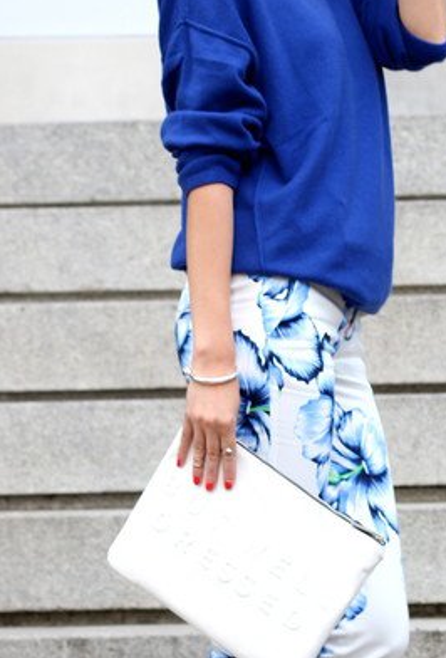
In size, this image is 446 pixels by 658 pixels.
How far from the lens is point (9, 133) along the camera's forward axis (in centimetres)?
470

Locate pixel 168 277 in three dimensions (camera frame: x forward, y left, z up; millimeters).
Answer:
(4422, 116, 109)

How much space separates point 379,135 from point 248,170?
0.22m

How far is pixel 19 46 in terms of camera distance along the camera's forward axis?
17.7 feet

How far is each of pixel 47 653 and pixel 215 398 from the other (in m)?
1.00

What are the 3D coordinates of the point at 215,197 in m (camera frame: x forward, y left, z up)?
(2.83, 0.01, 0.18)

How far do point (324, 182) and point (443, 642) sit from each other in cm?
107

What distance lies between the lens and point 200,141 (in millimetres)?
2812

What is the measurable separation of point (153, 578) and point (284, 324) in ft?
1.29

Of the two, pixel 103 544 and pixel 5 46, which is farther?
pixel 5 46

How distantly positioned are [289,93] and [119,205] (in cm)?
174

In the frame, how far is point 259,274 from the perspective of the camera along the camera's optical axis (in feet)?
9.45

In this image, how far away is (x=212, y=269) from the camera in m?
2.82

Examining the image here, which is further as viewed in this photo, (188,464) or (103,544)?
(103,544)

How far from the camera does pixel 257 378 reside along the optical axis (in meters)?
2.87

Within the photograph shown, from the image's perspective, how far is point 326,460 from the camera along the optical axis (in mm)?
2901

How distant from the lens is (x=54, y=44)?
5400mm

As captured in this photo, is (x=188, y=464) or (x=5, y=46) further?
(x=5, y=46)

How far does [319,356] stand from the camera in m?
2.89

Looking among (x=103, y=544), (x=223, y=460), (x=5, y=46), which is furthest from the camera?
(x=5, y=46)

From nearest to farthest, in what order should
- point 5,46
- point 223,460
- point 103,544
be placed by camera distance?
point 223,460 < point 103,544 < point 5,46

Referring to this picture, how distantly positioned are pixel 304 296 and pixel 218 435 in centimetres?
24

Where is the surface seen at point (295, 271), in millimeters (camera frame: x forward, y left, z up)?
(2870, -102, 80)
